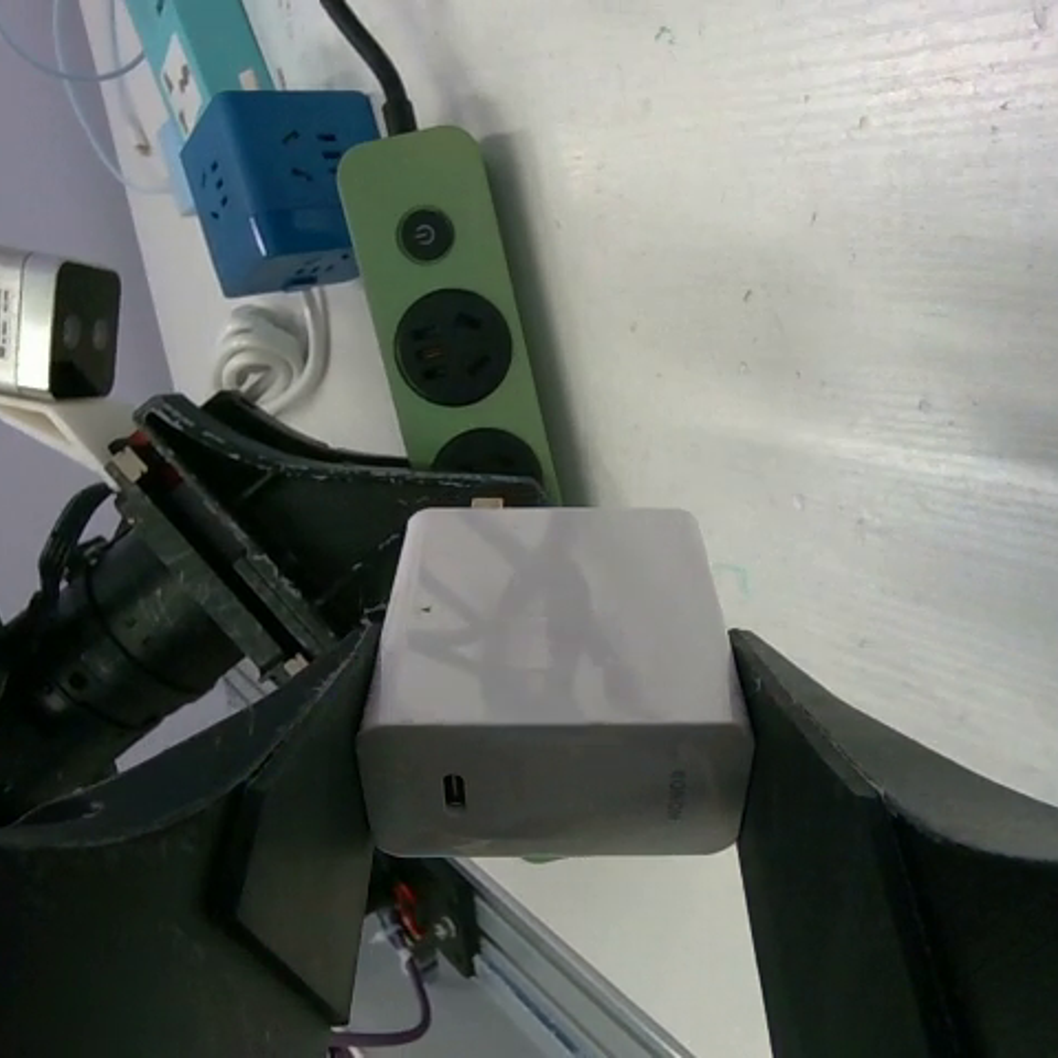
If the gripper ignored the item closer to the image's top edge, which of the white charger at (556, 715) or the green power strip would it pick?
The white charger.

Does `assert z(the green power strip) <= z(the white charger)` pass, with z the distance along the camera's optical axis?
No.

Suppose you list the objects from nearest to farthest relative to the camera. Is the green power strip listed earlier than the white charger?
No.

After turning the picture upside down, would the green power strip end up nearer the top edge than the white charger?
No.

